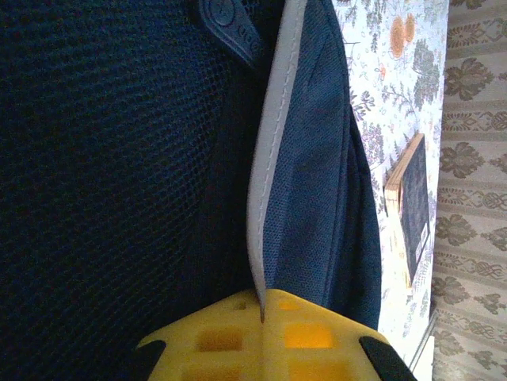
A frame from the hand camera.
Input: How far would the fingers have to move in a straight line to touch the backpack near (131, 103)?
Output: roughly 67 mm
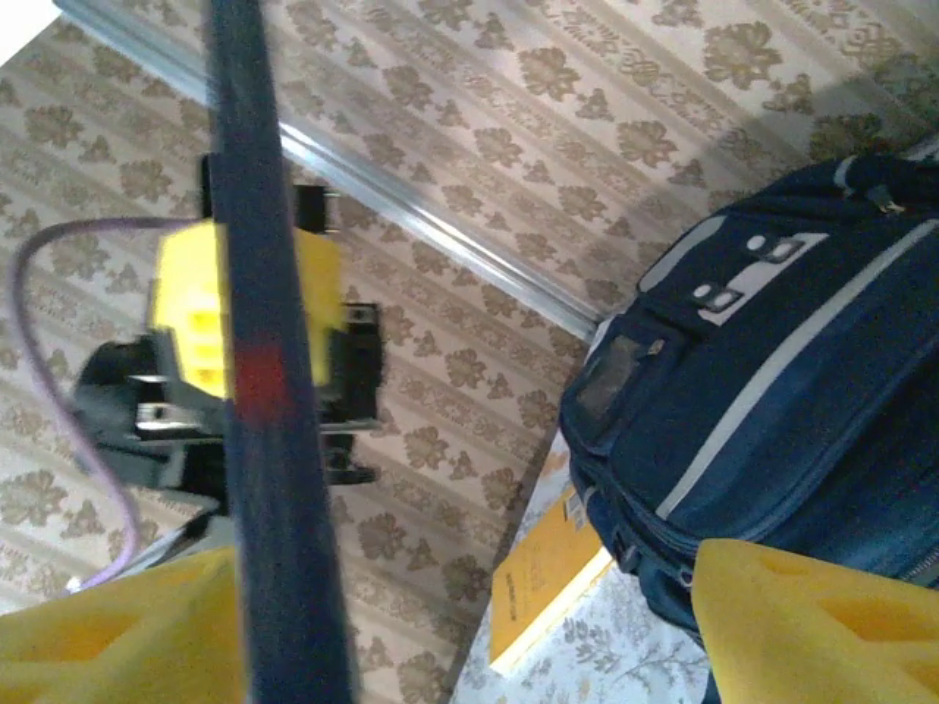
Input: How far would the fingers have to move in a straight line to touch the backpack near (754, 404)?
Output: roughly 272 mm
